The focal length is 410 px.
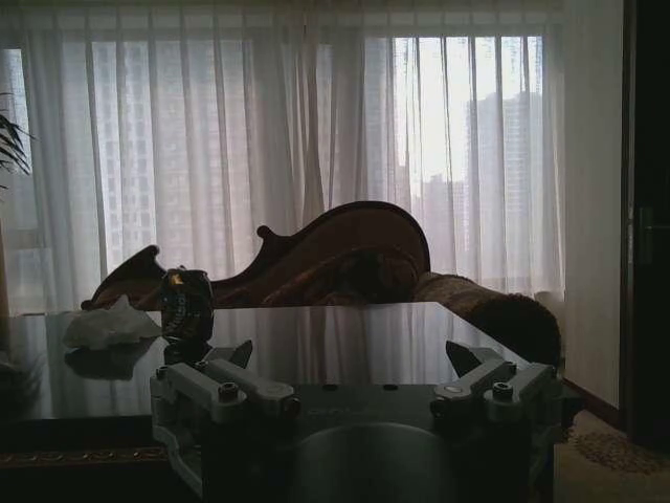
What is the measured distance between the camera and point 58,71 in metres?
2.464

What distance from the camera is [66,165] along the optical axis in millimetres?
2498

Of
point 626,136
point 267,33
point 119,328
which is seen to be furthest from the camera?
point 267,33

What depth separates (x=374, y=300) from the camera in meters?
1.683

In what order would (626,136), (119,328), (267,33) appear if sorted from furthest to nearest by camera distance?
(267,33) → (626,136) → (119,328)

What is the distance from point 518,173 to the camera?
2.615 metres

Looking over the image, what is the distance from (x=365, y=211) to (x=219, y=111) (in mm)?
1213

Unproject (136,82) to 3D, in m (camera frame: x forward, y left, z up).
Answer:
(2.484, 1.188, 1.057)

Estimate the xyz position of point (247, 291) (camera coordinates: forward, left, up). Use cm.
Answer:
(183.9, 37.2, -16.8)

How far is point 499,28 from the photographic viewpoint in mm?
2559

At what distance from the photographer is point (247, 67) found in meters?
2.505

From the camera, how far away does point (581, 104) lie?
196.5cm

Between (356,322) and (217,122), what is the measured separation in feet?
7.282

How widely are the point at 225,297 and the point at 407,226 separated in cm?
90.9

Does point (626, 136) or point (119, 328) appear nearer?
point (119, 328)

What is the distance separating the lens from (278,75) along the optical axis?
2.507 meters

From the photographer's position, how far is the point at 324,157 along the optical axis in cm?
256.8

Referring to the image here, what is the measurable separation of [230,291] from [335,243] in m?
0.530

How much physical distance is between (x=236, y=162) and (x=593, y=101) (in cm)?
192.9

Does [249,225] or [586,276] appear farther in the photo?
[249,225]

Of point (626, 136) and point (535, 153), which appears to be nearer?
point (626, 136)

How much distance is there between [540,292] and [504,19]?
1.770 metres

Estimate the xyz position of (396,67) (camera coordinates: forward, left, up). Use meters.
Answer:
(2.566, -0.414, 1.179)
